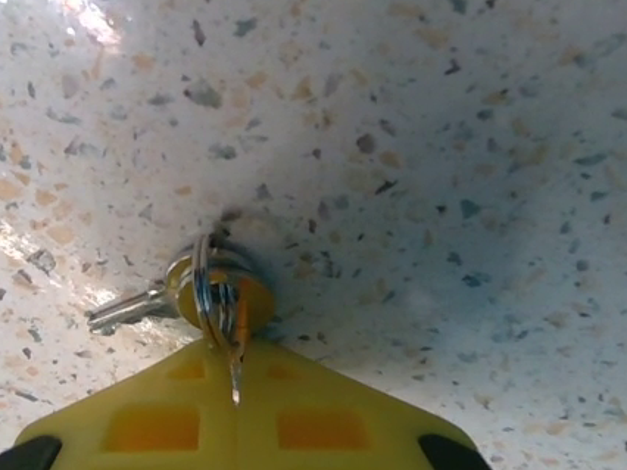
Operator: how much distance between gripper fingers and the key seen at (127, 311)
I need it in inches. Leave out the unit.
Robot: 0.8
